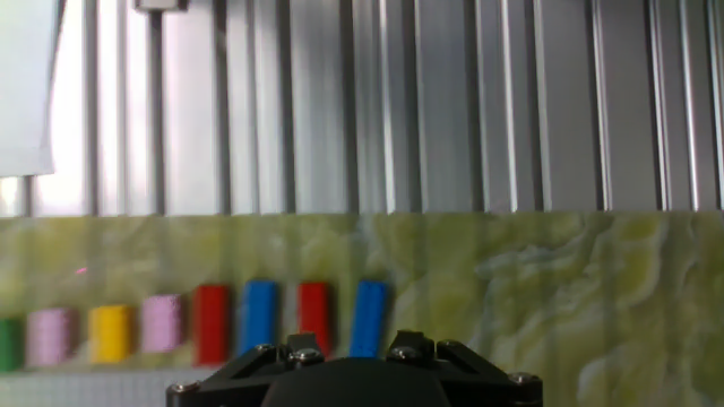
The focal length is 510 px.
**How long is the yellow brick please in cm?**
3.2 centimeters

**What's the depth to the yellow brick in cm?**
29.9 centimeters

